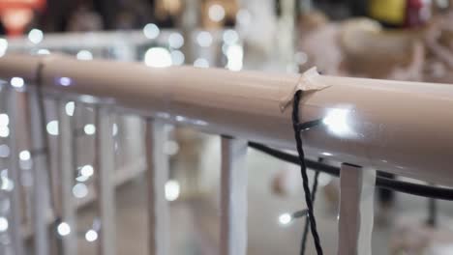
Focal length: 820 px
Camera distance of the masking tape on railing, in cm? Tell me briefly. Close to 51.9 centimetres.
